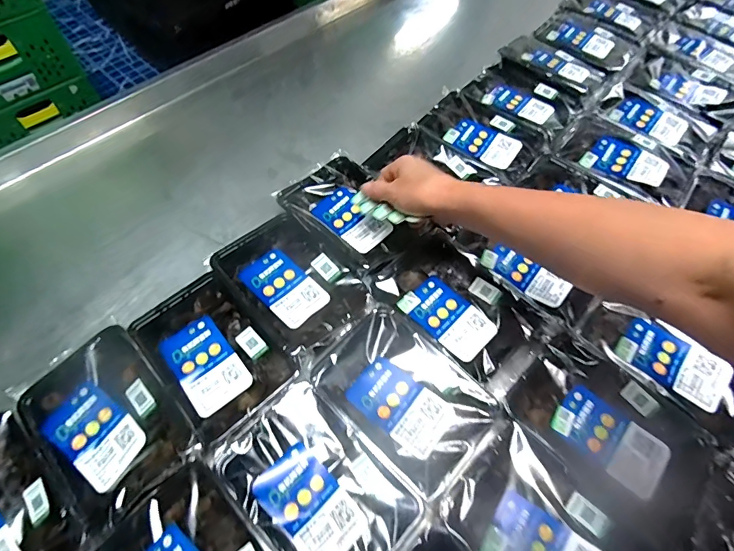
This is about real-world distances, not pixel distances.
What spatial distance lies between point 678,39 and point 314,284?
82.2 cm

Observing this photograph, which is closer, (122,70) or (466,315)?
(466,315)

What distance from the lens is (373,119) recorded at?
68.9cm

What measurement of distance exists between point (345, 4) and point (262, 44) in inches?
8.86

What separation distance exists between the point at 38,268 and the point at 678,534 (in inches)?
30.27

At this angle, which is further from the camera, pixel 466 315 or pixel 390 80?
pixel 390 80

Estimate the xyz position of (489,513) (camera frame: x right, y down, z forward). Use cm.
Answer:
(10.8, 21.0, 36.7)

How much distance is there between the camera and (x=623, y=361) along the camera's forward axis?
0.441 metres

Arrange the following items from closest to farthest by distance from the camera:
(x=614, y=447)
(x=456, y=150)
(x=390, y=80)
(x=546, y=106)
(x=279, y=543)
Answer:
1. (x=279, y=543)
2. (x=614, y=447)
3. (x=456, y=150)
4. (x=546, y=106)
5. (x=390, y=80)

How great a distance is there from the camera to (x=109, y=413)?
41.4cm

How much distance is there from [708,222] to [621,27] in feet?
2.308

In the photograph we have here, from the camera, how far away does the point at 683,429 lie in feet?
1.323

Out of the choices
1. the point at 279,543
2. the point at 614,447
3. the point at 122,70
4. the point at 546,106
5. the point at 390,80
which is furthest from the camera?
the point at 122,70

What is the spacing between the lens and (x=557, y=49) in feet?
2.366

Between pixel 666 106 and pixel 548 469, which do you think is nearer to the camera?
pixel 548 469

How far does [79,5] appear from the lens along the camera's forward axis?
1.910 m

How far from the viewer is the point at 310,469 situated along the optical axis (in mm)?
389

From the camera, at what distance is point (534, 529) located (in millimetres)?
360

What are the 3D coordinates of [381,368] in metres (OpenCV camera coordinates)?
(0.016, 0.099, 0.439)

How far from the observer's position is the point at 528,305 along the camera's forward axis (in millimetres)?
472

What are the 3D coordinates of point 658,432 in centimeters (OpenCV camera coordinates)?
(28.2, 15.2, 40.2)

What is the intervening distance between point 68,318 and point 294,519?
371mm

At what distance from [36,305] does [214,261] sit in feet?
0.833
